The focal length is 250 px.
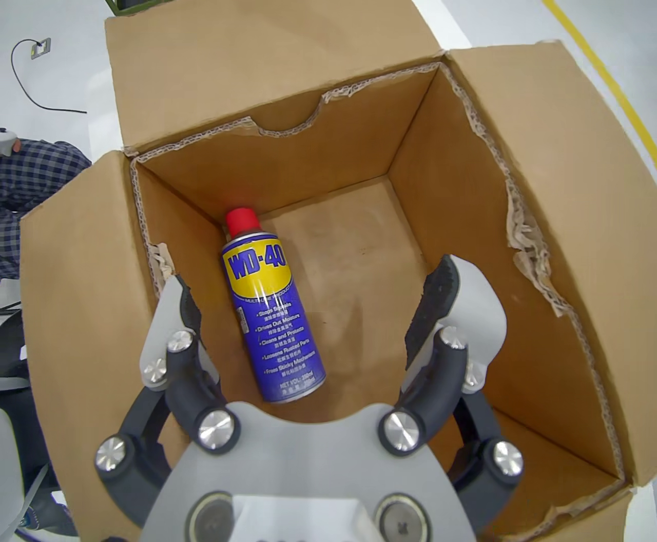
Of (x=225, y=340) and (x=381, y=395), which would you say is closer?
(x=225, y=340)

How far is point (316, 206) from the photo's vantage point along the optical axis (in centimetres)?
30.1

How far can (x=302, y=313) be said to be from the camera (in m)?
0.24

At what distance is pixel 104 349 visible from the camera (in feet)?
0.45

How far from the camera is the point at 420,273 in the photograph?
28.6 centimetres

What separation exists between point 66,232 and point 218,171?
4.29 inches

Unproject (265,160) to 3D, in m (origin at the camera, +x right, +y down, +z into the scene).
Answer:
(-0.044, -0.084, 0.203)

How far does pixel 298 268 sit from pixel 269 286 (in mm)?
69

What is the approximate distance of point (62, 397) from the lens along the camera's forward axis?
142 millimetres

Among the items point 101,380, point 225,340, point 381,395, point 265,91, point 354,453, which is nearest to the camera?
point 354,453

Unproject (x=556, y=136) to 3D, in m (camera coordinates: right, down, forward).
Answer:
(0.159, -0.084, 0.148)

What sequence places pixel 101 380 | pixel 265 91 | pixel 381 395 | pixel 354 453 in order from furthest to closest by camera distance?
pixel 381 395, pixel 265 91, pixel 101 380, pixel 354 453

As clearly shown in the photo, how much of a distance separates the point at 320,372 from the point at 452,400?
17.7cm

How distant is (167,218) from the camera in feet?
0.57

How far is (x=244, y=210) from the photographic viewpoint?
0.840 feet

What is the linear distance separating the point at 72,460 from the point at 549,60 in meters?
0.43

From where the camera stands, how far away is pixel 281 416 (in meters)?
0.27

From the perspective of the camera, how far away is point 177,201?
0.655 feet

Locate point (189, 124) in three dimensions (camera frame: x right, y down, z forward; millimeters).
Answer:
(-84, -89, 156)

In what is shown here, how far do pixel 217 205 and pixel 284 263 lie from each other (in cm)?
8.8

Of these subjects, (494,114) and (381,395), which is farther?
(381,395)

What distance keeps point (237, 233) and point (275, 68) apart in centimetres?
14.3

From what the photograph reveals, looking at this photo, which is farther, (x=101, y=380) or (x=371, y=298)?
(x=371, y=298)
